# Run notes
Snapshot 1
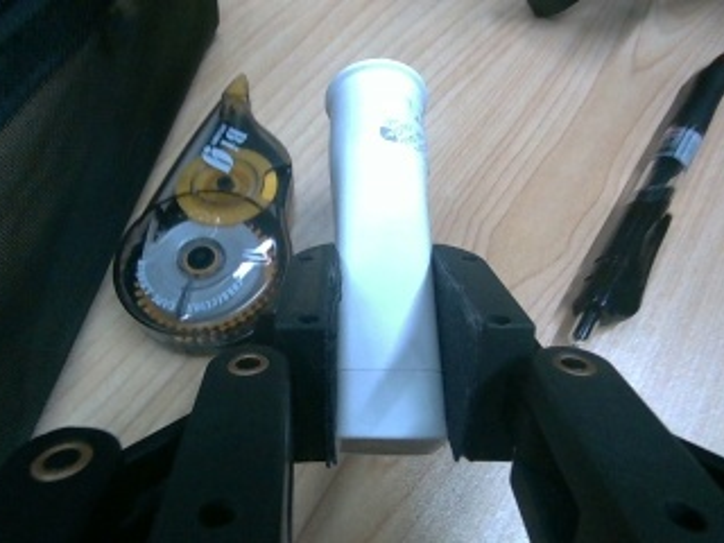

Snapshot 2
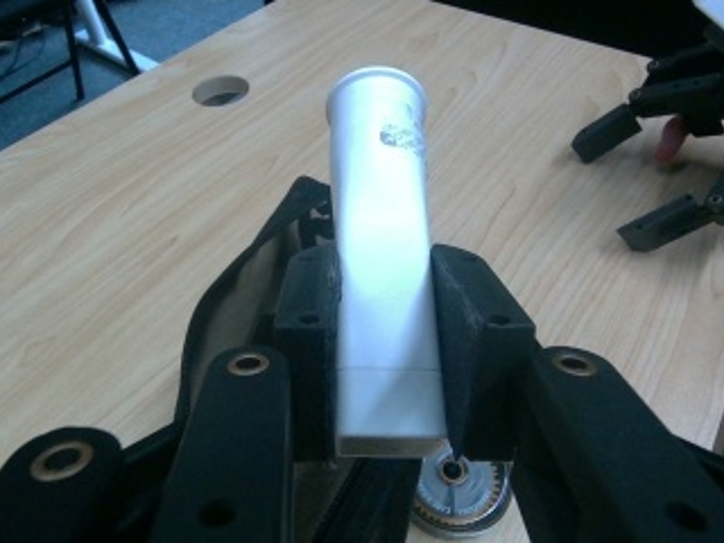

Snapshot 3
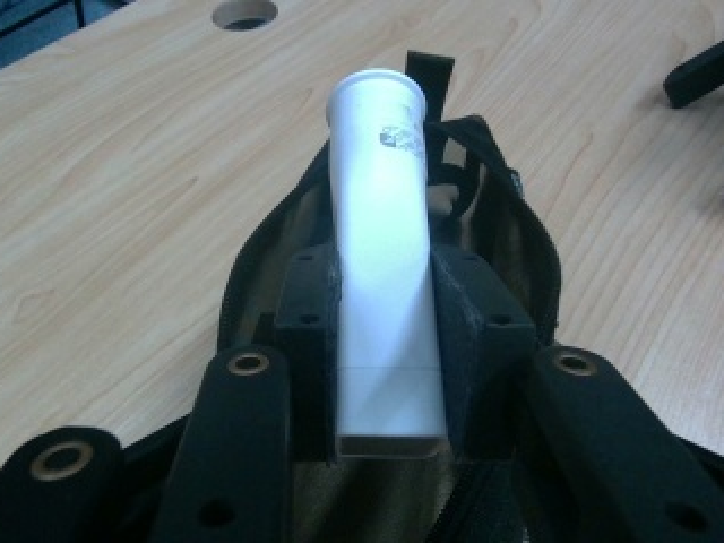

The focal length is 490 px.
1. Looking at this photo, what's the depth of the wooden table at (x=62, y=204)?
25.3cm
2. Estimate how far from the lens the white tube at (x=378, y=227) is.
11.2cm
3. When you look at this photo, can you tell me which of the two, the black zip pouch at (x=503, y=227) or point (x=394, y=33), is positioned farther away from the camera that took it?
Point (x=394, y=33)
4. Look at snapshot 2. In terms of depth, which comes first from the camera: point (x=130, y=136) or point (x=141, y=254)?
Point (x=141, y=254)
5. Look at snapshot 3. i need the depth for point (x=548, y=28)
35.1cm
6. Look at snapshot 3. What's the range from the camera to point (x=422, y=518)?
17.0cm
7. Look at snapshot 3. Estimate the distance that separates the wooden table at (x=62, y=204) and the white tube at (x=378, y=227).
21.9cm
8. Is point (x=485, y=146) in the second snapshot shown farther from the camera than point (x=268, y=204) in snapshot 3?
Yes
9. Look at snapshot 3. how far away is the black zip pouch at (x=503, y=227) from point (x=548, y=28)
25.8cm
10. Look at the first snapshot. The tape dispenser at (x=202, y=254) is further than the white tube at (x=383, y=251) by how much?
2.8cm
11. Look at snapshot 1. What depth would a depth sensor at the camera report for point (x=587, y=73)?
20.0cm
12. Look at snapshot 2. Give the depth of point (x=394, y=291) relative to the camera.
10.0cm
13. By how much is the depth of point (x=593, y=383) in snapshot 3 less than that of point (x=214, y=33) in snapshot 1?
13.0cm
